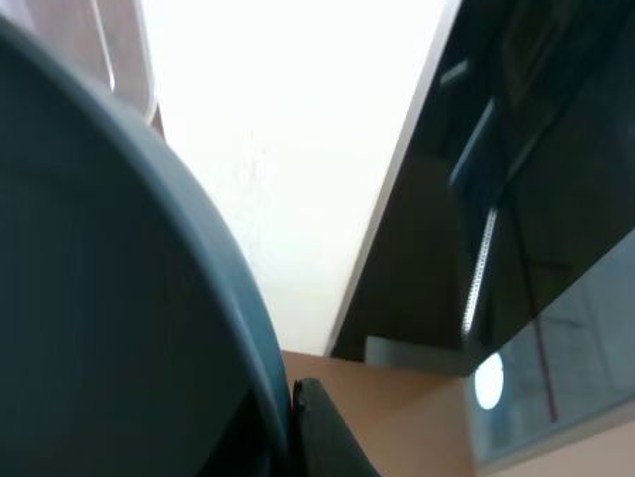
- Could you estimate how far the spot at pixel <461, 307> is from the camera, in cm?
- 164.7 cm
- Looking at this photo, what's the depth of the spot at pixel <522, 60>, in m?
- 1.080 m
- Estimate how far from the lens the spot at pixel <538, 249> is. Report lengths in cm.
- 153.8 cm
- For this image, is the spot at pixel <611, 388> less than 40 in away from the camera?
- no
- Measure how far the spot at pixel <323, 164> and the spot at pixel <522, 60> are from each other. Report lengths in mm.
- 639 mm
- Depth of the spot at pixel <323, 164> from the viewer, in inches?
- 29.1 in
